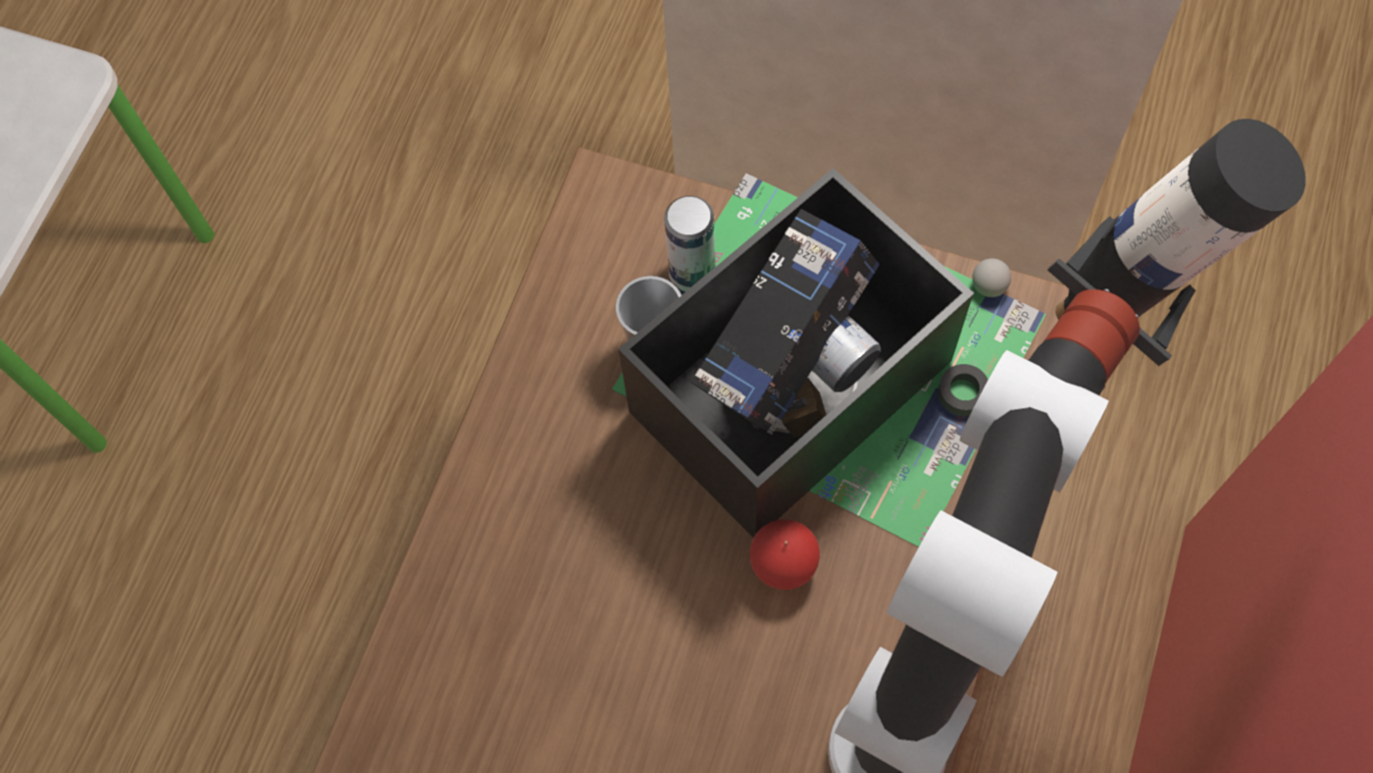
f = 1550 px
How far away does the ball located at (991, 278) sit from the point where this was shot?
1.71 m
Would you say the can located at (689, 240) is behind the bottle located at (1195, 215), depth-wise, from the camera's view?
yes
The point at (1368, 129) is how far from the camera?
2.53 m
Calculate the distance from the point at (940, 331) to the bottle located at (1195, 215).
0.31 m
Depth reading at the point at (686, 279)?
1.72 m
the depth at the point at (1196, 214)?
1.33 m
